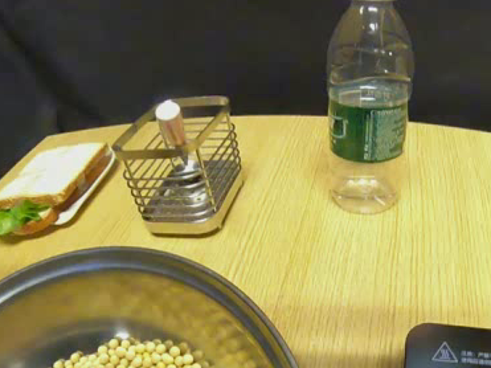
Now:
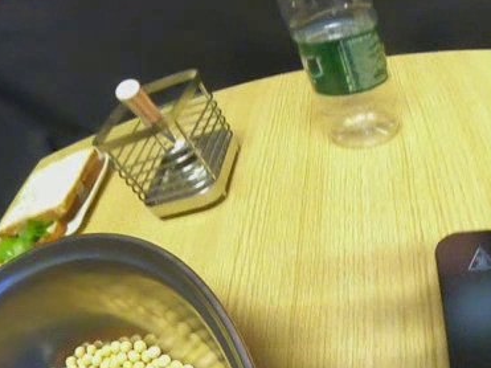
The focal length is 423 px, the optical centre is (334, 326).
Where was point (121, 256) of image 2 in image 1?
[168, 278]
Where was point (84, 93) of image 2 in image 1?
[109, 81]
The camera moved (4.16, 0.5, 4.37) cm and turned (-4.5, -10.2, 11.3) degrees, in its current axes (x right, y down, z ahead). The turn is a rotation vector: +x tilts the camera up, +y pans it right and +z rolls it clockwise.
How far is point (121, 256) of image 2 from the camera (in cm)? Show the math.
In image 1: (168, 278)
Lens distortion: too large to triangulate
Depth ≈ 16.9 cm
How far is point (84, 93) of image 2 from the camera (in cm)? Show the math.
In image 1: (109, 81)
Lens distortion: too large to triangulate
Depth ≈ 43.8 cm
